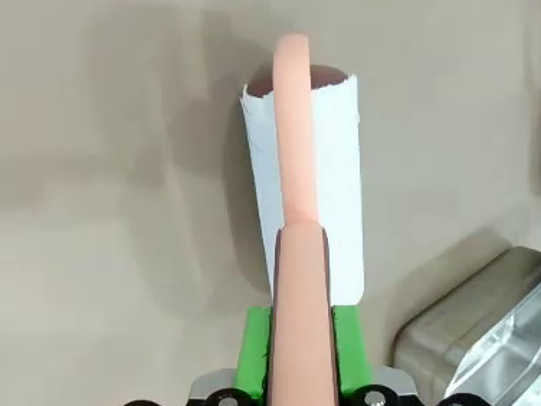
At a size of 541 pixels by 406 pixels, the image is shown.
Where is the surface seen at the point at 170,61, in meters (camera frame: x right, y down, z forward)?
(-0.038, -0.054, 0.191)

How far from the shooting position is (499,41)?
12.43 inches

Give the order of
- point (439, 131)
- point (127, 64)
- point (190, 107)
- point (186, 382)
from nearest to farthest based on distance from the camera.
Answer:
point (127, 64), point (190, 107), point (186, 382), point (439, 131)

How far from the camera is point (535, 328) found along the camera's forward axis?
0.424 metres

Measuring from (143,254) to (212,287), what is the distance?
0.040 meters

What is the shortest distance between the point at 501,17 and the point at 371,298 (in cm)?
20.3

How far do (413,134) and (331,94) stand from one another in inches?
5.01

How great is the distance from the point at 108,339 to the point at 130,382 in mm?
27

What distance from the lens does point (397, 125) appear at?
0.905ft

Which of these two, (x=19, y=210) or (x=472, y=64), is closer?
(x=19, y=210)

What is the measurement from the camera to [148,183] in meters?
0.201

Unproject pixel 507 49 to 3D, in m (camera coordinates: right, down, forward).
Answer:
(0.161, -0.105, 0.323)

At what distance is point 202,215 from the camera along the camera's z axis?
219mm

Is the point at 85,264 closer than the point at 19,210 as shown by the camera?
No

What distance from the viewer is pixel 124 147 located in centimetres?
19.0

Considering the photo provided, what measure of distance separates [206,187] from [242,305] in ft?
0.211

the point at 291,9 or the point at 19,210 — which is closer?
the point at 19,210

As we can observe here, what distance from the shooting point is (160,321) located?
222 millimetres

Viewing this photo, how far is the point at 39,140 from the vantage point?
170 mm

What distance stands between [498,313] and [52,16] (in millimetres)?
306

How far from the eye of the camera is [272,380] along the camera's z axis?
0.112 m

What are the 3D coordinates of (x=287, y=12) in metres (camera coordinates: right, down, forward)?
(0.007, -0.082, 0.214)

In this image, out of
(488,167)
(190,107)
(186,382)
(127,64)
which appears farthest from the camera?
(488,167)
